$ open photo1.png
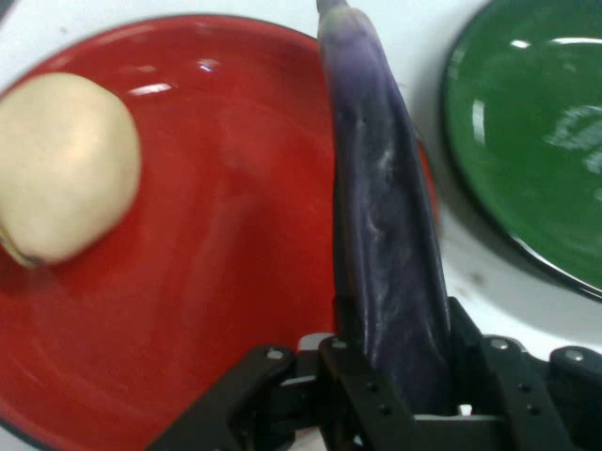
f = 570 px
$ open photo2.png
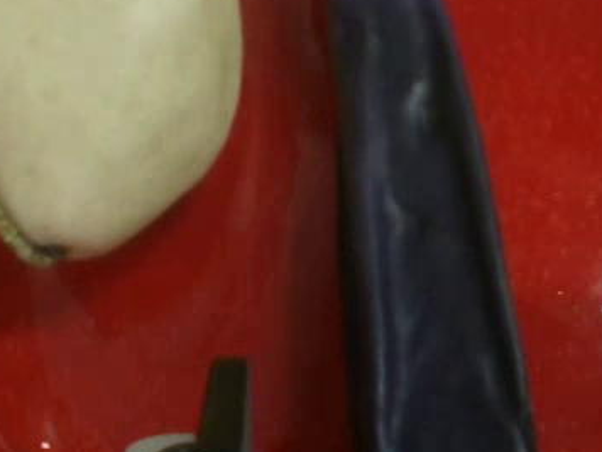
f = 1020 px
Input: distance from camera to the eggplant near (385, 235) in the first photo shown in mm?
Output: 167 mm
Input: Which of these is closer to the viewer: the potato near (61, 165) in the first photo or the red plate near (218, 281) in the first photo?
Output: the potato
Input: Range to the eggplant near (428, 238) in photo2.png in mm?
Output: 212 mm
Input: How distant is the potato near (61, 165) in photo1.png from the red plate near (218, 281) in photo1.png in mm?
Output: 93 mm
